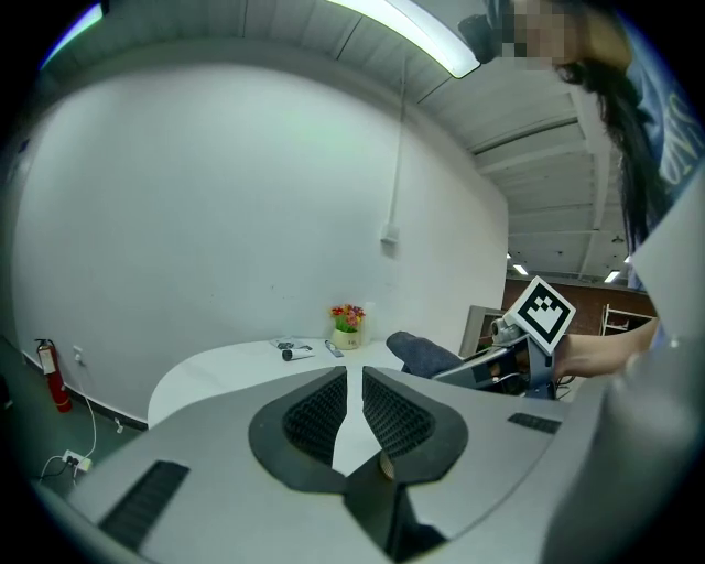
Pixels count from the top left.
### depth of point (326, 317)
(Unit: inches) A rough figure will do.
Approximately 30 in

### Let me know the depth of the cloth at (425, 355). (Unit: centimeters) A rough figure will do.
Approximately 21 cm

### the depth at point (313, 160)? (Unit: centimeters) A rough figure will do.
Approximately 67 cm

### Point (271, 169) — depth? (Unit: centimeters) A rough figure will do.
Approximately 60 cm

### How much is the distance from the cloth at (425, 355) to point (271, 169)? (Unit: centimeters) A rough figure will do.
Approximately 86 cm

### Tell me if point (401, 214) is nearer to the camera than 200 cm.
Yes

